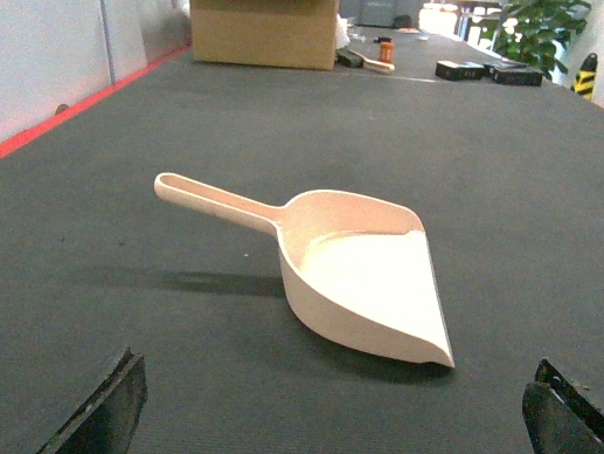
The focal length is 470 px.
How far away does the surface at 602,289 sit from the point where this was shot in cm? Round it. 47
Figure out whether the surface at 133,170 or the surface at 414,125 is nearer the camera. surface at 133,170
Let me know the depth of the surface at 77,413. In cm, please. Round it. 8
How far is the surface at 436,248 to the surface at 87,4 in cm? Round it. 107
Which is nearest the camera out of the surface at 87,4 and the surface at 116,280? surface at 116,280
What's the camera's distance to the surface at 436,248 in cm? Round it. 54
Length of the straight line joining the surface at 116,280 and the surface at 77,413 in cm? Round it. 42
